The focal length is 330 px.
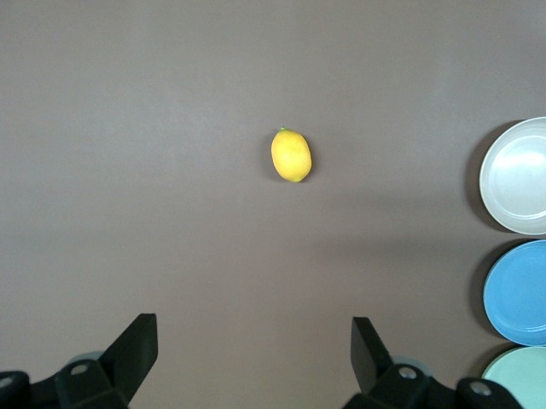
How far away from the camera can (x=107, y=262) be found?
61.8 cm

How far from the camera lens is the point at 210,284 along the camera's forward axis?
618mm

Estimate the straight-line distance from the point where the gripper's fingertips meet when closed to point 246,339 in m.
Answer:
0.505

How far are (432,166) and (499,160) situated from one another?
0.110 metres

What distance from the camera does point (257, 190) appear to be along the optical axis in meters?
0.592

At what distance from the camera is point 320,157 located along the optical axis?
581mm

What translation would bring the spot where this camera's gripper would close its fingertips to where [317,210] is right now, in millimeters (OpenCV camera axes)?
(86, -57, 429)

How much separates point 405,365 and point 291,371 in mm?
590

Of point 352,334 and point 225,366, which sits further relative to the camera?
point 225,366

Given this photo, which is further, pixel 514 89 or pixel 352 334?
pixel 514 89

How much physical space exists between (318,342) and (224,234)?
271mm

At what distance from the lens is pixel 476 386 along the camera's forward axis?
0.097m

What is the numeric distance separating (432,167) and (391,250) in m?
0.163

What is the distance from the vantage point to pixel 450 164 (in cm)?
57.6

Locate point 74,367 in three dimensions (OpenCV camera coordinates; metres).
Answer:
(-0.063, 0.050, 0.103)

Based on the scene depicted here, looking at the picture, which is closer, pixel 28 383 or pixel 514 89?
pixel 28 383

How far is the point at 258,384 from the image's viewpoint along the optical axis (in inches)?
25.28

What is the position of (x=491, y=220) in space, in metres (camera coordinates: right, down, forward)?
(0.387, 0.022, 0.587)

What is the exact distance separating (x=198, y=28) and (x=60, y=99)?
27.5cm

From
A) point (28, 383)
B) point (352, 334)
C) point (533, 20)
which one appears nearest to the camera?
point (28, 383)

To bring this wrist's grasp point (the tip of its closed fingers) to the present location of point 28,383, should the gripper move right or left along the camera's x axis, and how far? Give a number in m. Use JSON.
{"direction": "left", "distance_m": 0.066}

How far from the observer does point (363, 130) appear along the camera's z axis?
572 millimetres

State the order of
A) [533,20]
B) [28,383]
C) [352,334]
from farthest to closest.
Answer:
[533,20]
[352,334]
[28,383]

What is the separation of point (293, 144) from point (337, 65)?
164 millimetres

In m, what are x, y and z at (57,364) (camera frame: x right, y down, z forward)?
(-0.432, 0.310, 0.649)

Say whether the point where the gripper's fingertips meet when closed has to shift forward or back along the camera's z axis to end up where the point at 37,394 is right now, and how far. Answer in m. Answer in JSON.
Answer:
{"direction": "back", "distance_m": 0.065}

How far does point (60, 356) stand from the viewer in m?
0.647
